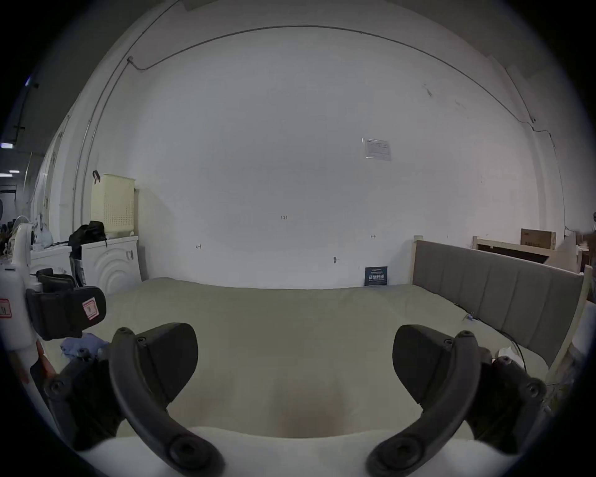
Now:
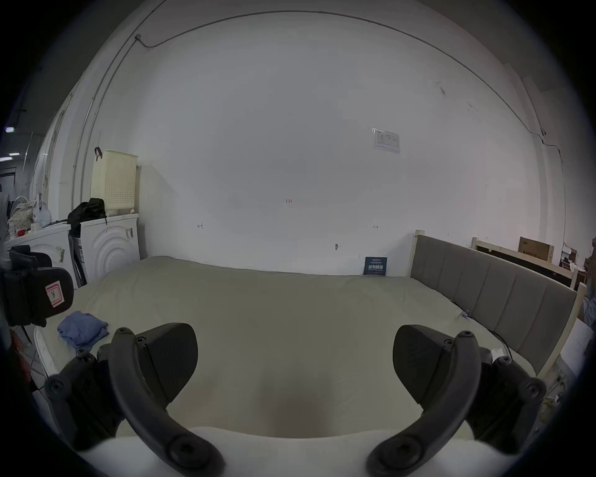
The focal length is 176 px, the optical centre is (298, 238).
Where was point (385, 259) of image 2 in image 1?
[385, 268]
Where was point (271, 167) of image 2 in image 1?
[265, 185]
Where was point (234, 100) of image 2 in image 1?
[225, 121]
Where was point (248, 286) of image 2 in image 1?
[248, 304]
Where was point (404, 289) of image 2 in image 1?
[406, 296]
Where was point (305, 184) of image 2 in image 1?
[299, 200]
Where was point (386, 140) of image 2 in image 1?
[377, 149]
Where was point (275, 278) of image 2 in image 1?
[275, 295]
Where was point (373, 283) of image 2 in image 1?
[375, 293]
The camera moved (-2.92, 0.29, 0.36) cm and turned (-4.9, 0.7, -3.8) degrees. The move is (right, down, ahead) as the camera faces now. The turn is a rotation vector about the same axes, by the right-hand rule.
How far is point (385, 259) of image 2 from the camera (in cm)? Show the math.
Same point in image 1: (385, 268)
Lens distortion: too large to triangulate
Depth ≈ 117.5 cm
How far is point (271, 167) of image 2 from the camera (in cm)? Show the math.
Same point in image 1: (265, 185)
Lens distortion: small
With the camera's turn undone = (265, 185) rotated by (4.9, -0.7, 3.8) degrees = (266, 166)
Shift in x = 266 − 271 = -5 px, too small to triangulate
Depth ≈ 107.6 cm
